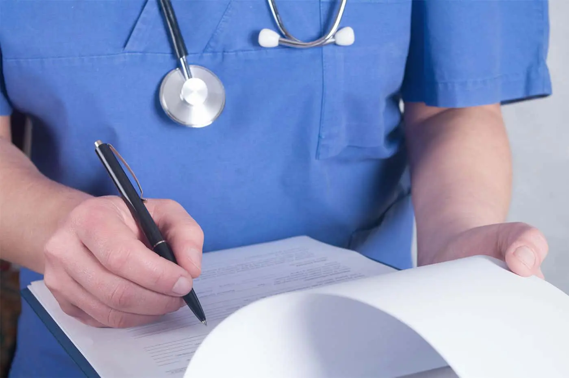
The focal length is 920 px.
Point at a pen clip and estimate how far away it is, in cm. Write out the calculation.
Location: (129, 170)
Edge pixels: (110, 144), (146, 201)
Span in pixels = √((146 - 110)² + (201 - 144)²) = 67 px
Actual span ≈ 4.2 cm
Distance = focal length · actual span / span in pixels = 920 · 4.2 / 67 = 57.7 cm
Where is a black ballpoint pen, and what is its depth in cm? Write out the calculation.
Location: (143, 214)
Edge pixels: (98, 140), (206, 323)
Span in pixels = √((206 - 98)² + (323 - 140)²) = 212 px
Actual span ≈ 12.7 cm
Distance = focal length · actual span / span in pixels = 920 · 12.7 / 212 = 55.1 cm
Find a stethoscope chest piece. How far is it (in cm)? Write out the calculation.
Location: (192, 96)
Edge pixels: (160, 86), (224, 106)
Span in pixels = √((224 - 160)² + (106 - 86)²) = 67 px
Actual span ≈ 4.7 cm
Distance = focal length · actual span / span in pixels = 920 · 4.7 / 67 = 64.5 cm
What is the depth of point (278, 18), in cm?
66.8
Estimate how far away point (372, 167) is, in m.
0.78
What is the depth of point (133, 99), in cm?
64.9
